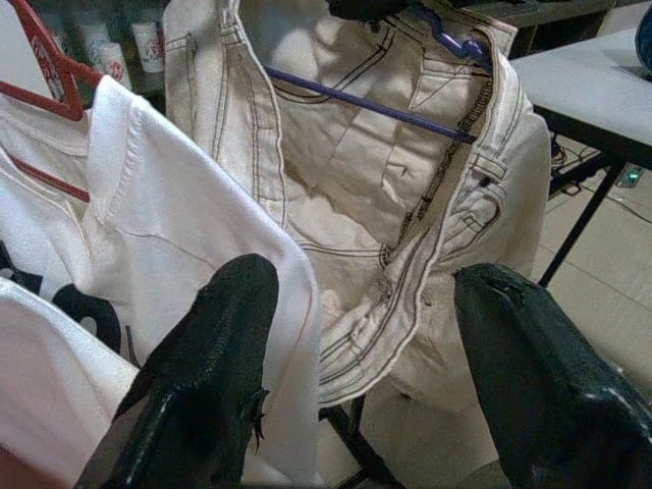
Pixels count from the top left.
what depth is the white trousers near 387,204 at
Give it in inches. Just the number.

15.6

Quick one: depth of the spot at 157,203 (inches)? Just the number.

7.9

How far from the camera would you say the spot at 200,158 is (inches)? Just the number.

6.8

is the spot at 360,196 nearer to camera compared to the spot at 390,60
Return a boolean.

False

